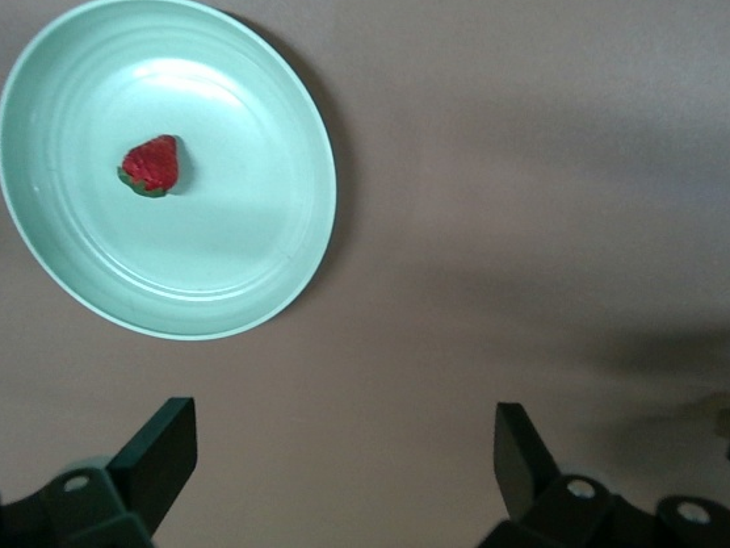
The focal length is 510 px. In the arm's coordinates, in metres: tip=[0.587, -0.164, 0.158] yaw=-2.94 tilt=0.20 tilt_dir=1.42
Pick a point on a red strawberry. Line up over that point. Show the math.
Red strawberry: at (147, 170)
Where the gripper would land: (379, 267)
Error right in the image ≈ -0.126 m
Error up in the image ≈ 0.067 m
Image right, in the arm's axes = (cos(yaw), sin(yaw)) = (cos(-2.94), sin(-2.94)) = (-0.980, -0.200)
Image up, in the arm's axes = (-sin(yaw), cos(yaw)) = (0.200, -0.980)
Move = error right · image right + error up · image up = -0.126 · (-0.980, -0.200) + 0.067 · (0.200, -0.980) = (0.137, -0.040) m
New position = tip + move = (0.587, -0.164) + (0.137, -0.040) = (0.724, -0.204) m
Distance to move = √(0.137² + (-0.040)²) = 0.143 m
Lined up before moving (within 0.02 m)? 0.143 ≥ 0.02, so no
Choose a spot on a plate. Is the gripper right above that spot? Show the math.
Plate: at (200, 262)
Where the gripper would land: (379, 267)
Error right in the image ≈ -0.115 m
Error up in the image ≈ 0.004 m
Image right, in the arm's axes = (cos(yaw), sin(yaw)) = (cos(-2.94), sin(-2.94)) = (-0.980, -0.200)
Image up, in the arm's axes = (-sin(yaw), cos(yaw)) = (0.200, -0.980)
Move = error right · image right + error up · image up = -0.115 · (-0.980, -0.200) + 0.004 · (0.200, -0.980) = (0.114, 0.019) m
New position = tip + move = (0.587, -0.164) + (0.114, 0.019) = (0.701, -0.145) m
Distance to move = √(0.114² + 0.019²) = 0.116 m
Lined up (within 0.02 m)? 0.116 ≥ 0.02, so no
